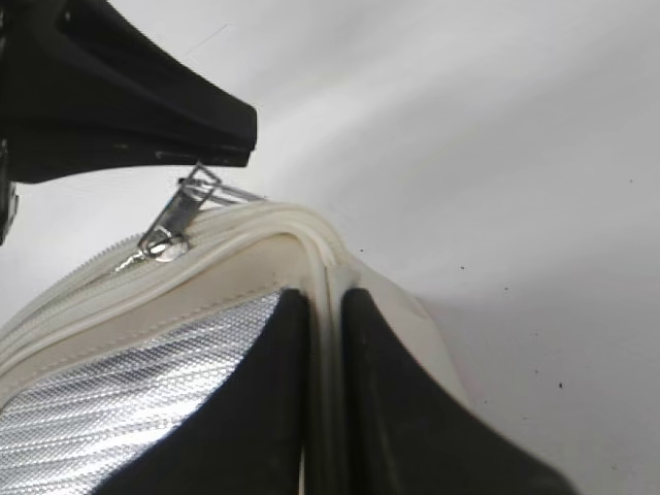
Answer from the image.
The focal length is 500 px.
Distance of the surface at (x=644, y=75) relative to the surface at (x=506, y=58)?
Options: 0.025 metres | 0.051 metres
0.051 metres
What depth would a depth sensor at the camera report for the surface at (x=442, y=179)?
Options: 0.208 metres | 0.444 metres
0.208 metres
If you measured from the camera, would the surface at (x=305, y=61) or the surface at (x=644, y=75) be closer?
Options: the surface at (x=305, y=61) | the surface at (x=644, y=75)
the surface at (x=644, y=75)
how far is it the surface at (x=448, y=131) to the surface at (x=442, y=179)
0.022 metres
